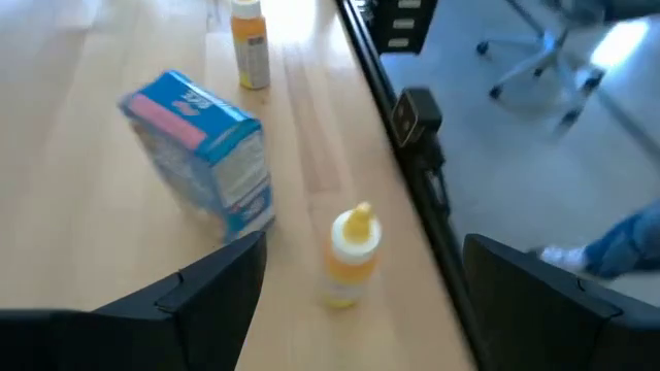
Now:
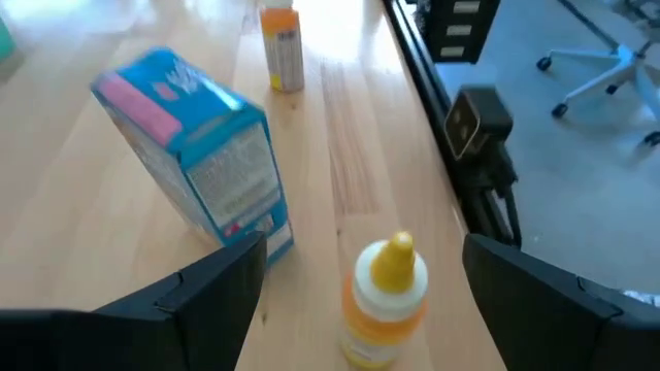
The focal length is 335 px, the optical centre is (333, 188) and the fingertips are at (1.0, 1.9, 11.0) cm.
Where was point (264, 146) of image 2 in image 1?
[258, 147]
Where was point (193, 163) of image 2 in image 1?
[214, 163]
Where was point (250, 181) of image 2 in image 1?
[248, 173]
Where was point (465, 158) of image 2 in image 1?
[407, 145]
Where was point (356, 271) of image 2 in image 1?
[333, 233]
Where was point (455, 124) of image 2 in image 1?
[399, 117]
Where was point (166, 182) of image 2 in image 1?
[175, 175]
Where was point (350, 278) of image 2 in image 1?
[327, 239]
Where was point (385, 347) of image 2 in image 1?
[353, 286]
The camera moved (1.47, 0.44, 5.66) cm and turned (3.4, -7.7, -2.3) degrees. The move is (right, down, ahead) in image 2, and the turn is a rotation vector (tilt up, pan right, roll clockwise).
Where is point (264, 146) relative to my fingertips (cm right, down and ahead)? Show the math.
Match in image 1: (258, 147)
Lens distortion: small
Without the rotation = (258, 147) rotated by (-3.4, 7.7, 2.3) degrees = (306, 166)
Parallax in x = 306 - 264 = 42 px
Pixels from centre = 306 - 333 = -27 px
Depth = (focal length · move right - pixels from centre · move ahead) / parallax = (335 · 1.47 - (-27) · 5.66) / 42 = (492.45 - (-152.82)) / 42 = 645.27 / 42 = 15.4 cm
Right of the camera = (x - centre x) · depth / focal length = (264 - 333) · 15.4 / 335 = -3.2 cm
Down from the camera = (y - centre y) · depth / focal length = (146 - 188) · 15.4 / 335 = -1.9 cm
Offset = (right, down, depth) - fingertips = (-3.2, -1.9, 15.4) - (1.0, 1.9, 11.0) = (-4.2, -3.8, 4.4) cm
Would closing now pinch that exact spot? no
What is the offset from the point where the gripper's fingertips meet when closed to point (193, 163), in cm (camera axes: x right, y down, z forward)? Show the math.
Match in image 1: (214, 163)
Lens distortion: small
Without the rotation = (214, 163) rotated by (-3.4, 7.7, 2.3) degrees = (264, 180)
Parallax in x = 264 - 193 = 71 px
Pixels from centre = 264 - 333 = -69 px
Depth = (focal length · move right - pixels from centre · move ahead) / parallax = (335 · 1.47 - (-69) · 5.66) / 71 = (492.45 - (-390.54)) / 71 = 882.99 / 71 = 12.4 cm
Right of the camera = (x - centre x) · depth / focal length = (193 - 333) · 12.4 / 335 = -5.2 cm
Down from the camera = (y - centre y) · depth / focal length = (163 - 188) · 12.4 / 335 = -0.9 cm
Offset = (right, down, depth) - fingertips = (-5.2, -0.9, 12.4) - (1.0, 1.9, 11.0) = (-6.2, -2.8, 1.4) cm
Would closing now pinch that exact spot? no
